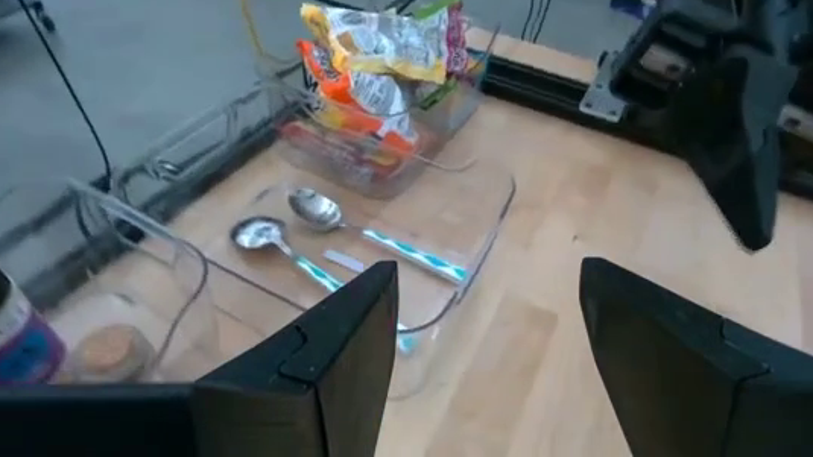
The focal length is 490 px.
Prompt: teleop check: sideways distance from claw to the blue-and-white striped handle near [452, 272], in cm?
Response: 0.1 cm to the left

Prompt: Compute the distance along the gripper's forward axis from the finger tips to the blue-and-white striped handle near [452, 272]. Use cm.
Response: 28.1 cm

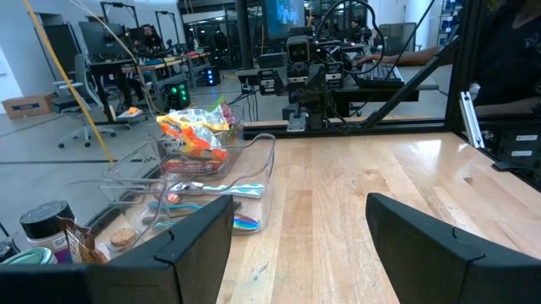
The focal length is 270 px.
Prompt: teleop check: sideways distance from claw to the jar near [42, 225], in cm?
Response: 26.1 cm to the left

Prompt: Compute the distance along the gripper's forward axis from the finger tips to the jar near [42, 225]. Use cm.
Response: 15.3 cm

